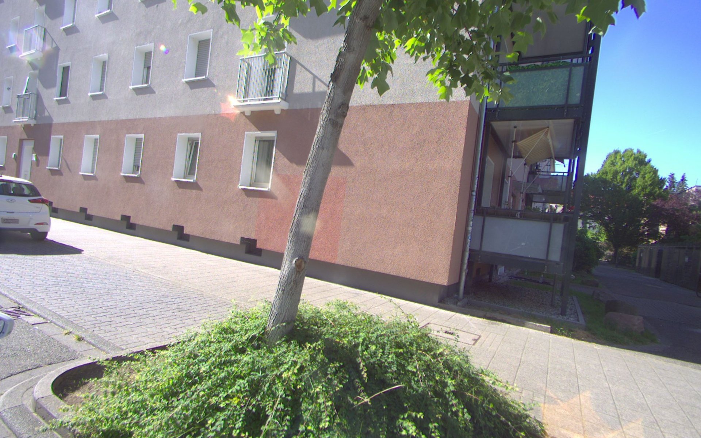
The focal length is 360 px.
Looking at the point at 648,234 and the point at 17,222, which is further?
the point at 648,234

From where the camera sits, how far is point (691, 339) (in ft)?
22.8

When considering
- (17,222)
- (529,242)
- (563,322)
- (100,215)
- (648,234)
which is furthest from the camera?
(648,234)

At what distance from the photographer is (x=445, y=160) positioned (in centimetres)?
665

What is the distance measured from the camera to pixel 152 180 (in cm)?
1123

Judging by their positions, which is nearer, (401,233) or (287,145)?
(401,233)

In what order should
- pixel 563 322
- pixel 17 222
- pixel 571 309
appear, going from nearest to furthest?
pixel 563 322, pixel 571 309, pixel 17 222

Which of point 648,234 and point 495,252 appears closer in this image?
point 495,252

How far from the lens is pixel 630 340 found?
6.09 m

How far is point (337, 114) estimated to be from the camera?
7.34ft

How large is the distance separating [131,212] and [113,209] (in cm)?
107

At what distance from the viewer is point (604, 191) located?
139 ft

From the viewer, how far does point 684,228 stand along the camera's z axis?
3915 centimetres

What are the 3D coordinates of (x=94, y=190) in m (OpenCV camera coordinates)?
(-9.32, -1.32, 13.01)

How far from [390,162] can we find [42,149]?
16.2 meters

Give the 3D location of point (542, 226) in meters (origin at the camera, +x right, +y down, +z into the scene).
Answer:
(3.61, -0.05, 6.83)

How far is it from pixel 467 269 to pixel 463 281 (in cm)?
26

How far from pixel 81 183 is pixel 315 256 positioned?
36.2 feet

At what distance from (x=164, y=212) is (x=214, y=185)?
228 cm

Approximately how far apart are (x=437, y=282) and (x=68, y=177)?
14915 millimetres

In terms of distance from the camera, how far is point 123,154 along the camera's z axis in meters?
12.1

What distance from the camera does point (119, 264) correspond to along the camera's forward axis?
7.57 metres

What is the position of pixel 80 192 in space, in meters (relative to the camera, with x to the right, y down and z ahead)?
(-10.19, -1.32, 13.50)
